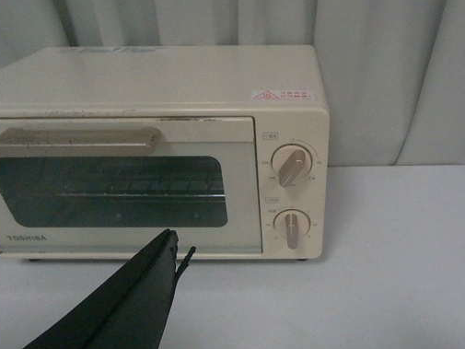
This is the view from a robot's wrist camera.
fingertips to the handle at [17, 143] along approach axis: 176 millimetres.
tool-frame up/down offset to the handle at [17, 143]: Down: 70 millimetres.
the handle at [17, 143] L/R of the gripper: Left.
